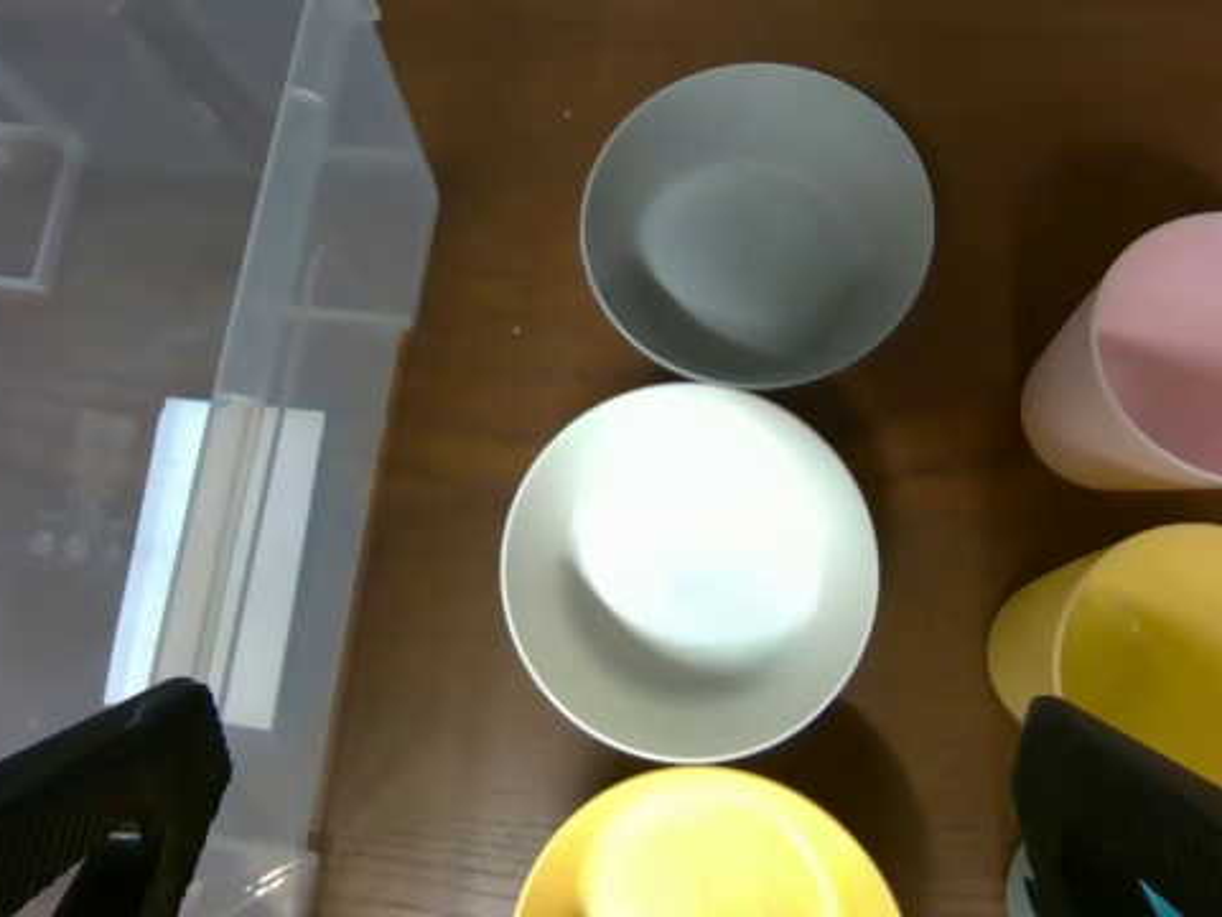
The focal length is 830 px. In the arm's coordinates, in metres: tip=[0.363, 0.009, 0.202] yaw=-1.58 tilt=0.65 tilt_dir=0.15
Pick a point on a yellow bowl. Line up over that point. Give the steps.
Yellow bowl: at (706, 854)
Going straight down, the gripper lands at: (674, 677)
Gap right in the picture ≈ 0.011 m
Gap up in the picture ≈ -0.060 m
Picture right, in the arm's axes = (cos(yaw), sin(yaw)) = (cos(-1.58), sin(-1.58)) = (-0.009, -1.000)
Picture up, in the arm's axes = (-sin(yaw), cos(yaw)) = (1.000, -0.009)
Move = gap right × picture right + gap up × picture up = 0.011 × (-0.009, -1.000) + (-0.060) × (1.000, -0.009) = (-0.060, -0.010) m
Target = tip + move = (0.363, 0.009) + (-0.060, -0.010) = (0.303, -0.001) m
Length of the move = √((-0.060)² + (-0.010)²) = 0.061 m
Already lined up (within 0.02 m)? 0.061 ≥ 0.02, so no
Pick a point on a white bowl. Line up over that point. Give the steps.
White bowl: at (688, 574)
Going straight down, the gripper lands at: (674, 677)
Gap right in the picture ≈ 0.006 m
Gap up in the picture ≈ 0.037 m
Picture right, in the arm's axes = (cos(yaw), sin(yaw)) = (cos(-1.58), sin(-1.58)) = (-0.009, -1.000)
Picture up, in the arm's axes = (-sin(yaw), cos(yaw)) = (1.000, -0.009)
Move = gap right × picture right + gap up × picture up = 0.006 × (-0.009, -1.000) + 0.037 × (1.000, -0.009) = (0.037, -0.006) m
Target = tip + move = (0.363, 0.009) + (0.037, -0.006) = (0.400, 0.003) m
Length of the move = √(0.037² + (-0.006)²) = 0.037 m
Already lined up (within 0.02 m)? 0.037 ≥ 0.02, so no
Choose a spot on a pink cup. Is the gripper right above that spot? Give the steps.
Pink cup: at (1213, 345)
Going straight down, the gripper lands at: (674, 677)
Gap right in the picture ≈ 0.180 m
Gap up in the picture ≈ 0.110 m
Picture right, in the arm's axes = (cos(yaw), sin(yaw)) = (cos(-1.58), sin(-1.58)) = (-0.009, -1.000)
Picture up, in the arm's axes = (-sin(yaw), cos(yaw)) = (1.000, -0.009)
Move = gap right × picture right + gap up × picture up = 0.180 × (-0.009, -1.000) + 0.110 × (1.000, -0.009) = (0.108, -0.181) m
Target = tip + move = (0.363, 0.009) + (0.108, -0.181) = (0.471, -0.172) m
Length of the move = √(0.108² + (-0.181)²) = 0.211 m
Lined up (within 0.02 m)? 0.211 ≥ 0.02, so no
